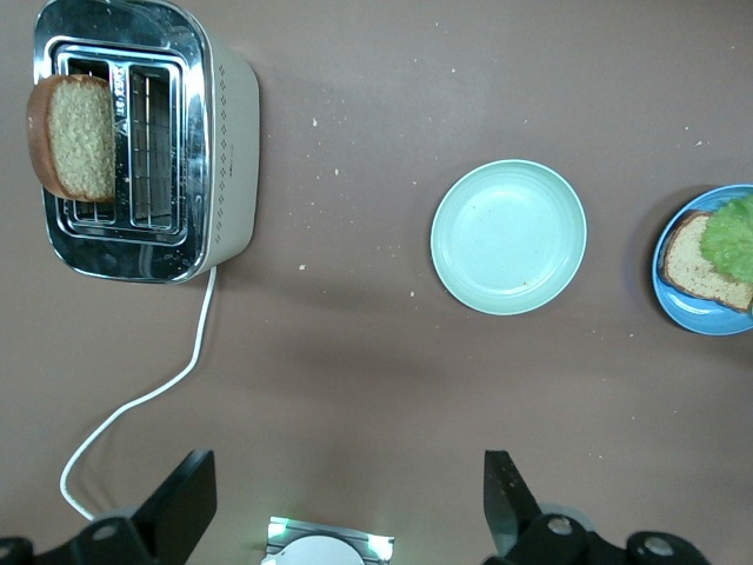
Operator: Which way should the camera pan to push the toaster further from the centre of the view, left or right?
Robot: right
Operator: From the camera's view, which side of the gripper, right or left, is opposite the side the toaster is on?
Robot: right
